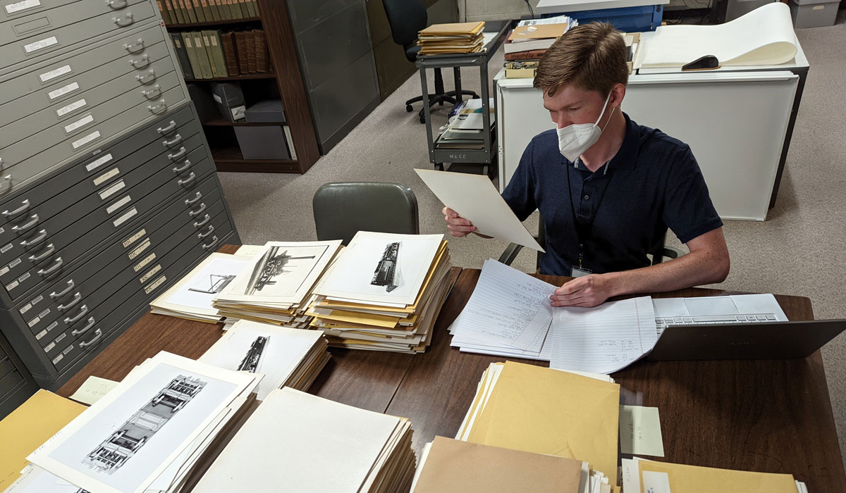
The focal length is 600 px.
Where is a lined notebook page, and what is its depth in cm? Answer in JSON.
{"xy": [602, 335], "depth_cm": 114.0}
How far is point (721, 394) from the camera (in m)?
1.015
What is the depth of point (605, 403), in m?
0.981
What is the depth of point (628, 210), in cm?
136.9
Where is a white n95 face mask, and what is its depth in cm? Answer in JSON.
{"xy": [580, 136], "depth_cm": 132.3}
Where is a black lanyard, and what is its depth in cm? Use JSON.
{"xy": [584, 227], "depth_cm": 143.6}
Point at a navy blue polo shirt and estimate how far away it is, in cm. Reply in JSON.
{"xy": [612, 199], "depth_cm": 137.7}
